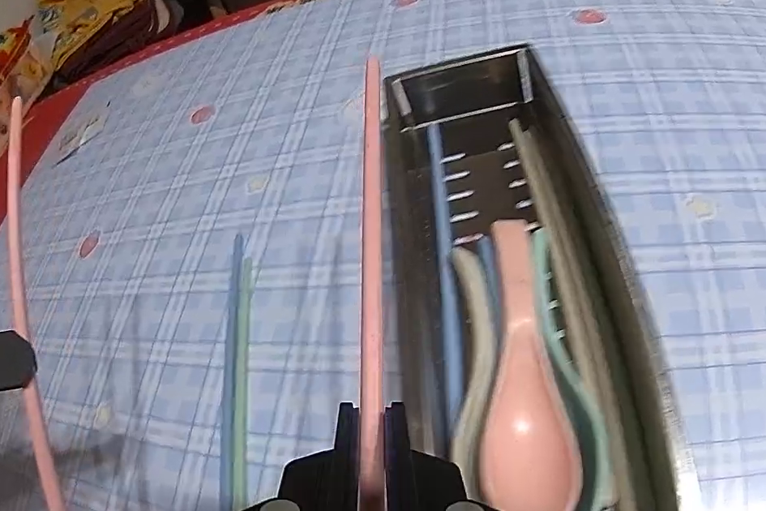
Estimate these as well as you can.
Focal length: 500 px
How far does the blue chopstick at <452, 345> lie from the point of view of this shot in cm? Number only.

22.1

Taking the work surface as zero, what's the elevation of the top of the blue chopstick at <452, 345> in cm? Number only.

1.5

